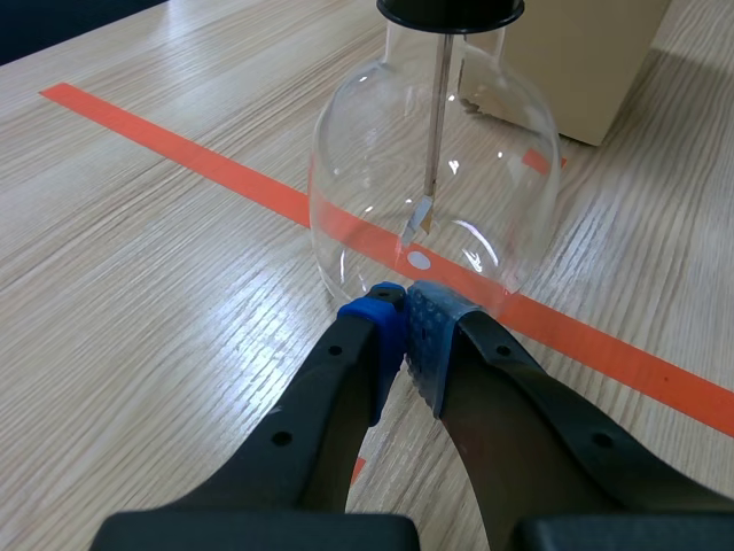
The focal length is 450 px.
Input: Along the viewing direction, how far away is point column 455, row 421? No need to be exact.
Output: 12 cm
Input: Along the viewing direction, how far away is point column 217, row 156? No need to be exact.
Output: 27 cm
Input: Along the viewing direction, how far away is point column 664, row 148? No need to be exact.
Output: 28 cm
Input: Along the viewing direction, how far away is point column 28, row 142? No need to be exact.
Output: 27 cm
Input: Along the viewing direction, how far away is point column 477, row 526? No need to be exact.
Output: 14 cm
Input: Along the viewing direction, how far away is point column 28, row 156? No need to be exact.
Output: 27 cm
